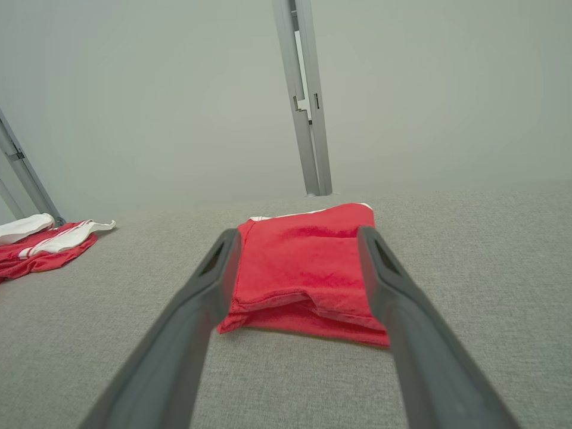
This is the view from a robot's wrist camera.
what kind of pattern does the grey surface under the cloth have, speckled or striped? speckled
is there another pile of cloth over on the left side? yes, there's another pile of cloth at the left edge.
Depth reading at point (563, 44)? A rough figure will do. Roughly 545 millimetres.
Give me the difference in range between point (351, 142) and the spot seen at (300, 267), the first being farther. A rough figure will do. Roughly 476 millimetres.
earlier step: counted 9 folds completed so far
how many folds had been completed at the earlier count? 9 folds had been completed.
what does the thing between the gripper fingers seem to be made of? fabric
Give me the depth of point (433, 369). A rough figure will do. Roughly 61 millimetres.
